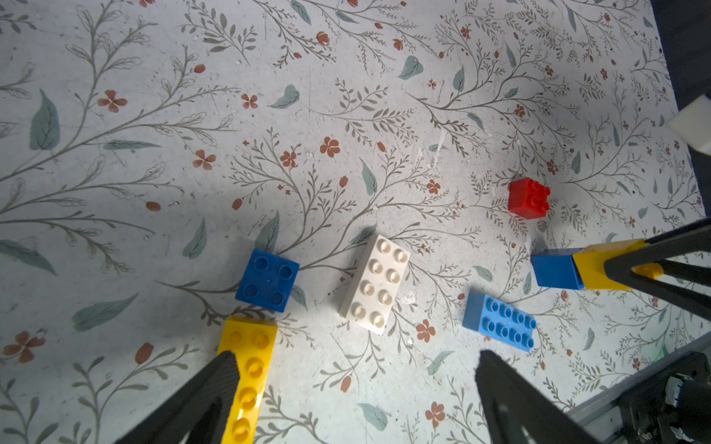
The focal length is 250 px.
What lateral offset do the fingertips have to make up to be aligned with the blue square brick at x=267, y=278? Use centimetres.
Left: 5.6 cm
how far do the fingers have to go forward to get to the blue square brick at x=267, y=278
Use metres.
0.067 m
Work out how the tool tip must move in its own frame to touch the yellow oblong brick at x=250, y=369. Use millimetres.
Left: 62 mm, down: 53 mm and forward: 34 mm
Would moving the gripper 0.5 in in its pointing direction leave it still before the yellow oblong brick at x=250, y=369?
Yes
